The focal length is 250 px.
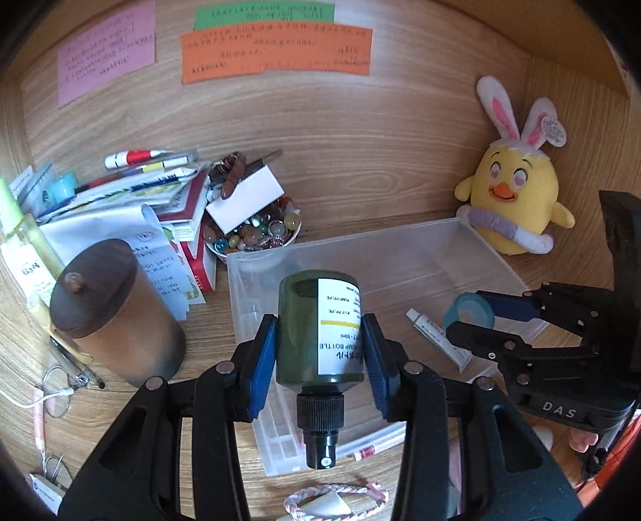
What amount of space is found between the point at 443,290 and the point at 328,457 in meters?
0.24

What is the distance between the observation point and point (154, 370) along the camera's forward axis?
0.15 meters

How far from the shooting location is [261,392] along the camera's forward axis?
7.7cm

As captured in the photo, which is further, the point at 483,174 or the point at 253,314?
the point at 483,174

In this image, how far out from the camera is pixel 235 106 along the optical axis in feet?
0.70

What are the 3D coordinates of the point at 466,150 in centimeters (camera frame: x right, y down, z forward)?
(23.5, -17.7, 32.0)

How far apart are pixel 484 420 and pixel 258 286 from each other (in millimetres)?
225

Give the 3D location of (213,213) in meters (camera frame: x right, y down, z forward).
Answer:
(-0.101, -0.044, 0.213)

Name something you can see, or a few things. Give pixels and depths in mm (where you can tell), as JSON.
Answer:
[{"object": "braided bracelet", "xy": [331, 497]}, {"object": "dark green pump bottle", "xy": [319, 328], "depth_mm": 97}, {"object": "yellow plush chick", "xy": [517, 200], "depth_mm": 247}, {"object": "clear plastic bin", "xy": [486, 251]}, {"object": "brown lidded mug", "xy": [115, 316], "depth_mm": 110}]

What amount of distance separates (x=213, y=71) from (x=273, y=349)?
0.26 meters

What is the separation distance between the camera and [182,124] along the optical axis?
207mm

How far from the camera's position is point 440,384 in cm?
6.5

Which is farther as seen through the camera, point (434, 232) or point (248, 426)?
point (434, 232)

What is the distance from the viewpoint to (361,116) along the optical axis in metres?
0.26

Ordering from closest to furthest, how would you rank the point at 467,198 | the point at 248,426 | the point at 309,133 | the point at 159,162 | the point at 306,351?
the point at 306,351
the point at 248,426
the point at 159,162
the point at 309,133
the point at 467,198

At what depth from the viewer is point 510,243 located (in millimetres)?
266

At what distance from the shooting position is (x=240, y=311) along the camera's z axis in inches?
6.00

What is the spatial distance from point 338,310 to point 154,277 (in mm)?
191
